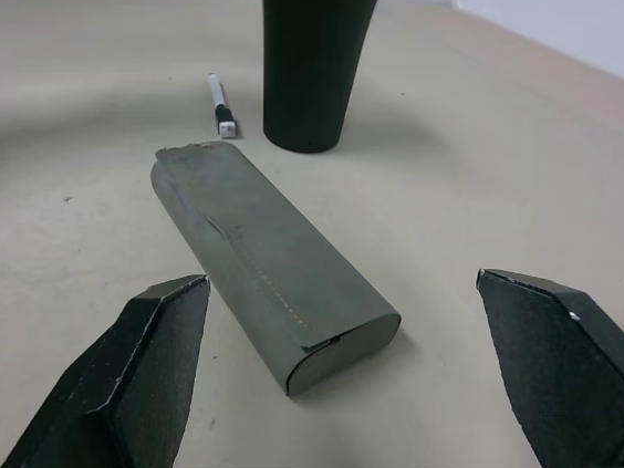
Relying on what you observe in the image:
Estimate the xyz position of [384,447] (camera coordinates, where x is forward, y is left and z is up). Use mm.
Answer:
(153, -26, -75)

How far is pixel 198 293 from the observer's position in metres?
0.098

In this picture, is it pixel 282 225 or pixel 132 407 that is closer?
pixel 132 407

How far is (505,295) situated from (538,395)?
0.022 meters

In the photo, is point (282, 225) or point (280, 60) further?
point (280, 60)

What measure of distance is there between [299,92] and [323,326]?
175 millimetres

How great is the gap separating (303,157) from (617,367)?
0.826 feet

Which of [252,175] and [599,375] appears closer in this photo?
[599,375]

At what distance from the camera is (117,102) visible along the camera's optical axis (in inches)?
12.39

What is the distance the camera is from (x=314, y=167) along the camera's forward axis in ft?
0.955

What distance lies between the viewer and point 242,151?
29.4cm

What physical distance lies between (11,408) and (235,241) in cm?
9.8

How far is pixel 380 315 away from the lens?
0.164 meters

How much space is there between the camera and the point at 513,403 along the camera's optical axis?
8.8cm

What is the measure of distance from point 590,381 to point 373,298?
0.346ft

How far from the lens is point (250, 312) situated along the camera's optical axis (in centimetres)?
16.5

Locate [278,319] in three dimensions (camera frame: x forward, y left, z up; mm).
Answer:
(155, 12, -30)

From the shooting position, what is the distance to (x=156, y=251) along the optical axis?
20.9 cm

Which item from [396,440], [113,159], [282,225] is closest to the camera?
[396,440]

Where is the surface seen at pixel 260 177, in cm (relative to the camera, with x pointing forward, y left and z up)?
(22.7, 2.7, 2.9)

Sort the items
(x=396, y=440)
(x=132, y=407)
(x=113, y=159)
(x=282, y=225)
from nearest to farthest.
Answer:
(x=132, y=407) → (x=396, y=440) → (x=282, y=225) → (x=113, y=159)

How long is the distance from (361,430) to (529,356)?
0.092 meters

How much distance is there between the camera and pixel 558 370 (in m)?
0.074
